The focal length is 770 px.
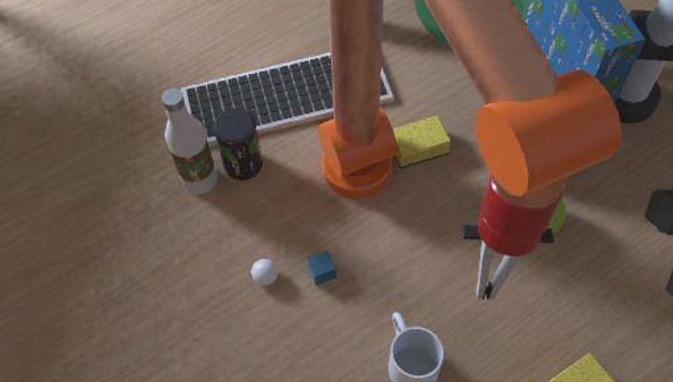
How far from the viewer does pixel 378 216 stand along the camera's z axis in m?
1.247

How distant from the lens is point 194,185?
4.096 ft

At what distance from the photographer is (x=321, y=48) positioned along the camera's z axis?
1.420m

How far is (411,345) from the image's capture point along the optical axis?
113.2 centimetres

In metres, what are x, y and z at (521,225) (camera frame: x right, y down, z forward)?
(0.181, 0.033, 0.770)

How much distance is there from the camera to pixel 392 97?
134.5cm

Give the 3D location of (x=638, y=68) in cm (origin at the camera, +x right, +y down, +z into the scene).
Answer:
(47.2, -19.3, 123.4)

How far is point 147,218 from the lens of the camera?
1.252 meters

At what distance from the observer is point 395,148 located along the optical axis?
1.196 m

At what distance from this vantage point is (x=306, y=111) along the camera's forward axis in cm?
132.9

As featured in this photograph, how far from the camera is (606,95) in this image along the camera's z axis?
2.249ft
